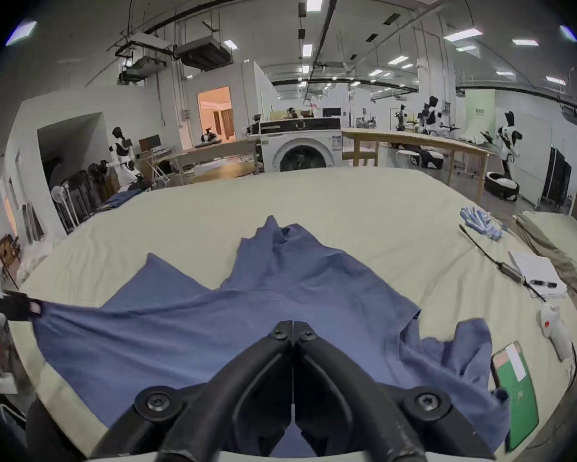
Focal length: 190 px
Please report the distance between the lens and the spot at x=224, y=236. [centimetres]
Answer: 45.0 centimetres.
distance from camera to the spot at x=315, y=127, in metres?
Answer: 1.235 metres.
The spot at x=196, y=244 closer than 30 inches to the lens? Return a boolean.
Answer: True
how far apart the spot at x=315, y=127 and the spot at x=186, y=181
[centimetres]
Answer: 132.9 centimetres.
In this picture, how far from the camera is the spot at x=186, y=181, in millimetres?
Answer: 1743 millimetres.
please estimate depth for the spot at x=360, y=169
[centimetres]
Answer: 91.7 centimetres.
